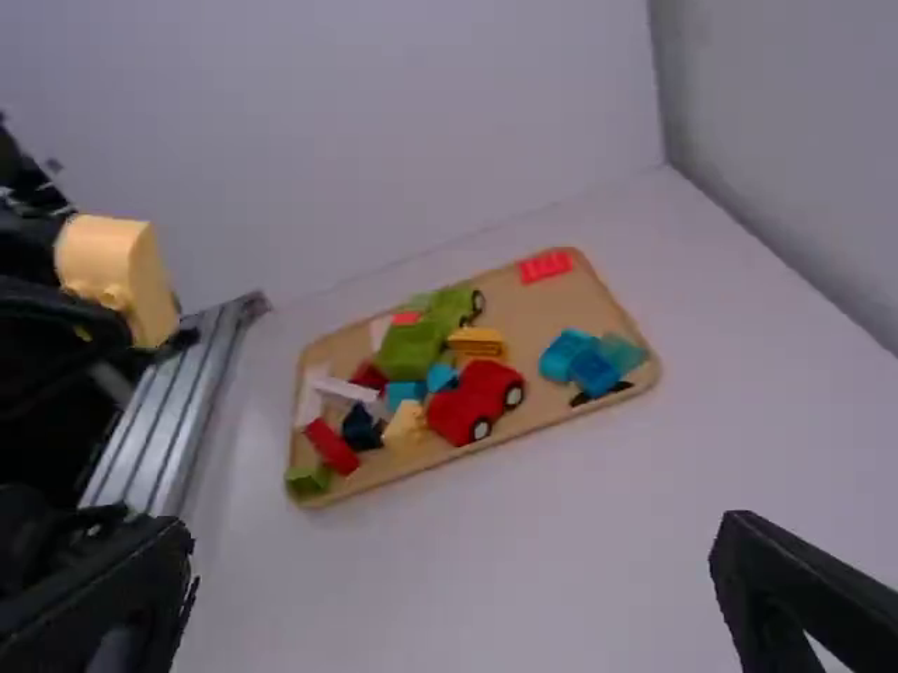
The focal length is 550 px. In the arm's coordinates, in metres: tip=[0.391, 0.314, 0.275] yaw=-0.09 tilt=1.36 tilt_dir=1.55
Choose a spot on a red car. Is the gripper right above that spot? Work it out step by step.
Red car: pixel (476, 401)
Spot straight below the gripper: below the image
Error right in the image ≈ -0.065 m
Error up in the image ≈ 0.318 m
Image right, in the arm's axes = (cos(yaw), sin(yaw)) = (cos(-0.09), sin(-0.09)) = (0.996, -0.090)
Image up, in the arm's axes = (-sin(yaw), cos(yaw)) = (0.090, 0.996)
Move = error right × image right + error up × image up = -0.065 × (0.996, -0.090) + 0.318 × (0.090, 0.996) = (-0.036, 0.323) m
New position = tip + move = (0.391, 0.314) + (-0.036, 0.323) = (0.355, 0.637) m
Distance to move = √((-0.036)² + 0.323²) = 0.325 m
Lined up (within 0.02 m)? 0.325 ≥ 0.02, so no
